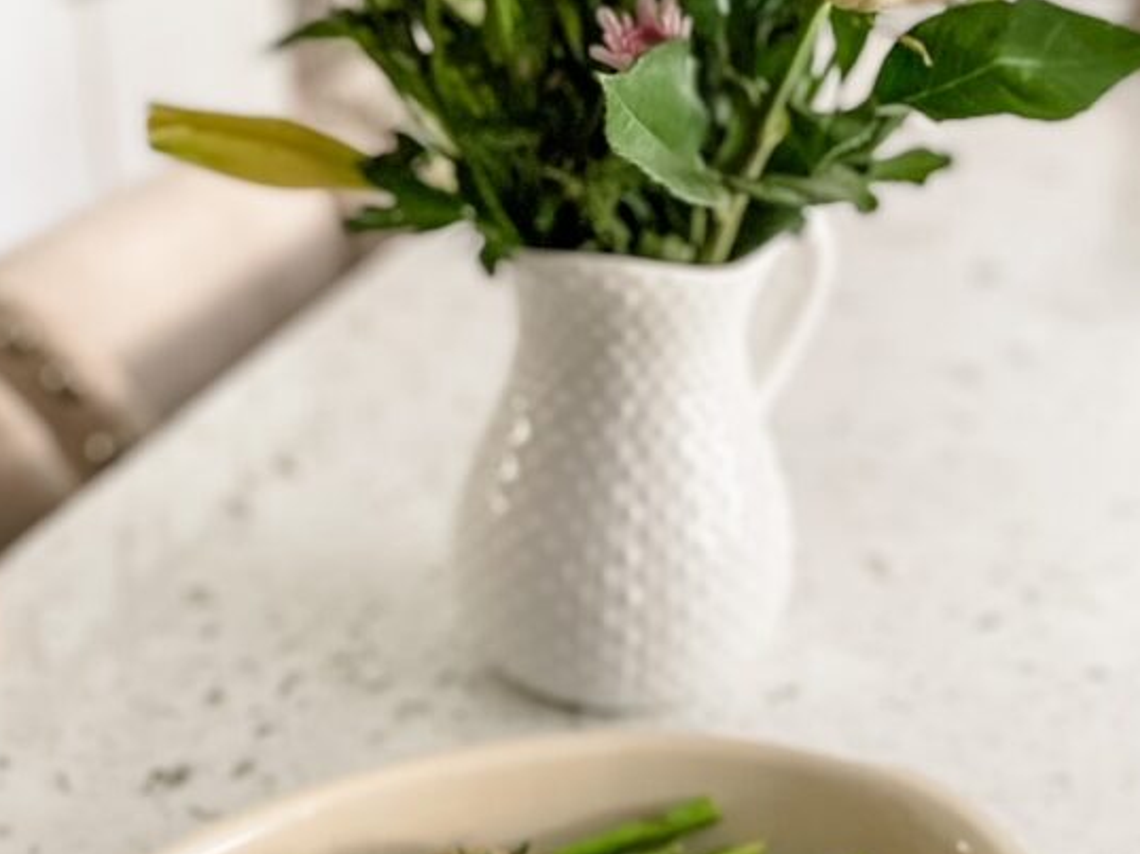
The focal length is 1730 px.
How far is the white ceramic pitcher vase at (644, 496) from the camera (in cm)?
84.8
